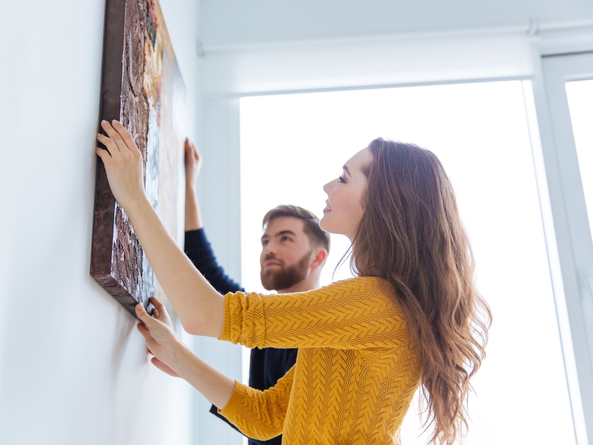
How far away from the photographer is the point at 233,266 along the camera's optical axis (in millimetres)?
2279

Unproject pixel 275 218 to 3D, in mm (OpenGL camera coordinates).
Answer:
(-82, 14, -2132)

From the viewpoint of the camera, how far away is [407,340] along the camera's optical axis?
111 centimetres

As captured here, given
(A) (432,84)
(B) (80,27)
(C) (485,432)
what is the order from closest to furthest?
(B) (80,27), (C) (485,432), (A) (432,84)

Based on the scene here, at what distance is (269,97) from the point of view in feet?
8.21

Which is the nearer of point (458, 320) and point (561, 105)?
point (458, 320)

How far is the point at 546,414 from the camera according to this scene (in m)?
2.10

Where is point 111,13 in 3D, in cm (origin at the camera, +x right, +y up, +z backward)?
(-38, 43, -113)

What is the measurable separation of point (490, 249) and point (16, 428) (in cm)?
196

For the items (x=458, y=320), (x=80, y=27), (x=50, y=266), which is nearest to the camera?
(x=50, y=266)

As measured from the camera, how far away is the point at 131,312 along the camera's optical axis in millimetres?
1240

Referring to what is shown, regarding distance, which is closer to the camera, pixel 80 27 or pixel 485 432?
pixel 80 27

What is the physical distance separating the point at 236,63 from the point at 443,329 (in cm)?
165

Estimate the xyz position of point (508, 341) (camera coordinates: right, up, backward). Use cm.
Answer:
(83, -46, -218)

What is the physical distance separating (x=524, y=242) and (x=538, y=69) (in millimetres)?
763

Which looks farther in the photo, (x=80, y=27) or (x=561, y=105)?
(x=561, y=105)

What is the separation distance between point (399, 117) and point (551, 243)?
819mm

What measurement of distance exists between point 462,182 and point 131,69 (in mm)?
1588

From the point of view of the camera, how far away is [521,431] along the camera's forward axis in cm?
207

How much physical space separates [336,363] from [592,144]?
6.31 feet

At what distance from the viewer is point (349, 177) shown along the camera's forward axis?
131 centimetres

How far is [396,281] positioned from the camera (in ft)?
3.71

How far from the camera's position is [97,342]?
102cm
